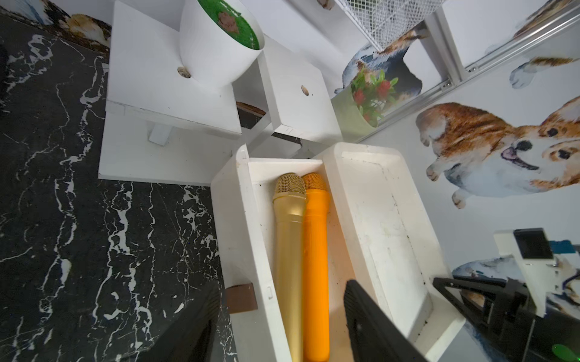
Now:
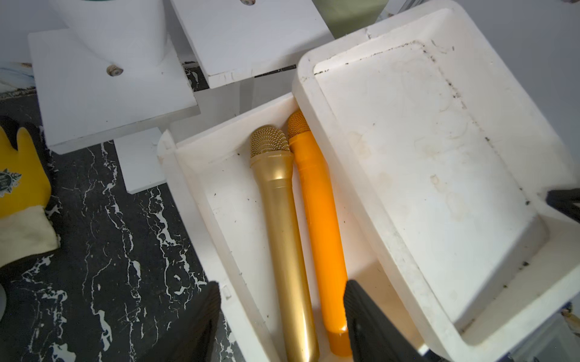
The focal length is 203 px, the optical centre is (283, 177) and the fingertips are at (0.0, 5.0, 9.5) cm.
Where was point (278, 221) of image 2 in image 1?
[290, 249]
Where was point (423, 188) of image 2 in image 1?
[384, 254]
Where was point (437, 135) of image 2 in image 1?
[389, 224]
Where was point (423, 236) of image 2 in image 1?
[385, 285]
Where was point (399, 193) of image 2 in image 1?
[375, 252]
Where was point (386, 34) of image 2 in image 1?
[374, 154]
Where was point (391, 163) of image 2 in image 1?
[371, 231]
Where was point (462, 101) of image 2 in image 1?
[397, 209]
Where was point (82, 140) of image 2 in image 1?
[140, 111]
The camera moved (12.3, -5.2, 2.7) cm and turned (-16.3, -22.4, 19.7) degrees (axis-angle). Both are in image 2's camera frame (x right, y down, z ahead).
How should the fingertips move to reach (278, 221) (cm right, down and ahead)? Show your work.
Match in image 1: (290, 249)
Lens distortion: small
With the camera's turn undone = (290, 249) rotated by (16.3, 22.4, -19.7) degrees = (387, 172)
Disparity in x = 387 - 278 = 109 px
Pixels from centre = 387 - 283 = 104 px
Depth = (focal length * move right - pixels from centre * move ahead) / disparity = (203 * 12.3 - 104 * 2.7) / 109 = (2496.9 - 280.8) / 109 = 2216.1 / 109 = 20.3 cm
Right of the camera ~ -0.5 cm
Down from the camera ~ 4.2 cm
Offset = (right, down, depth) - fingertips = (-0.5, 4.2, 20.3) - (0.0, 5.0, 9.5) = (-0.5, -0.8, 10.8) cm
Is that point where the fingertips would close? no
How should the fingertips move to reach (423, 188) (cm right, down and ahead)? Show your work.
Match in image 1: (384, 254)
Lens distortion: small
With the camera's turn undone = (384, 254) rotated by (16.3, 22.4, -19.7) degrees = (524, 143)
Disparity in x = 524 - 423 = 101 px
Pixels from centre = 524 - 283 = 241 px
Depth = (focal length * move right - pixels from centre * move ahead) / disparity = (203 * 12.3 - 241 * 2.7) / 101 = (2496.9 - 650.7) / 101 = 1846.2 / 101 = 18.3 cm
Right of the camera = (x - centre x) * depth / focal length = (423 - 283) * 18.3 / 203 = 12.6 cm
Down from the camera = (y - centre y) * depth / focal length = (188 - 177) * 18.3 / 203 = 1.0 cm
Offset = (right, down, depth) - fingertips = (12.6, 1.0, 18.3) - (0.0, 5.0, 9.5) = (12.6, -4.0, 8.8) cm
Is that point where the fingertips would close? no
